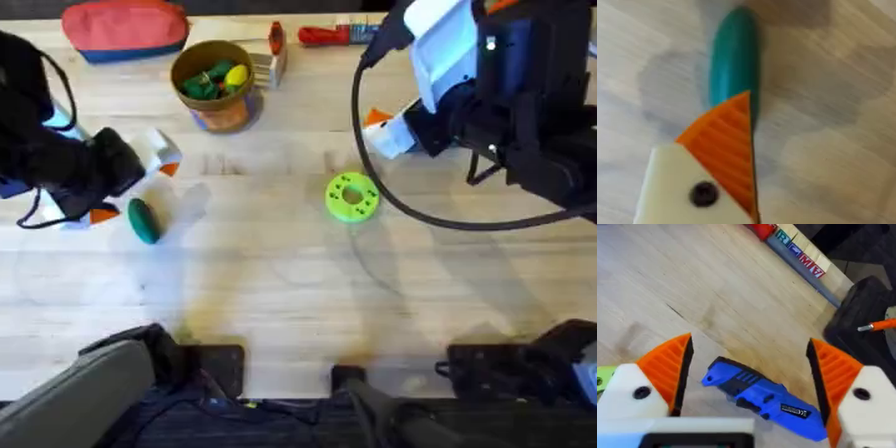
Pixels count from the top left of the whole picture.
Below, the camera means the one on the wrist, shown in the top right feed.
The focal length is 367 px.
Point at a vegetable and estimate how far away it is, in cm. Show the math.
Location: (733, 52)
Edge pixels: (709, 63), (760, 63)
Span in pixels = 760 - 709 = 51 px
Actual span ≈ 3.2 cm
Distance = focal length * actual span / span in pixels = 367 * 3.2 / 51 = 23.0 cm
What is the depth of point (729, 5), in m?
0.239
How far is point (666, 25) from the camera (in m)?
0.234
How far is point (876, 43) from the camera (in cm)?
27.2
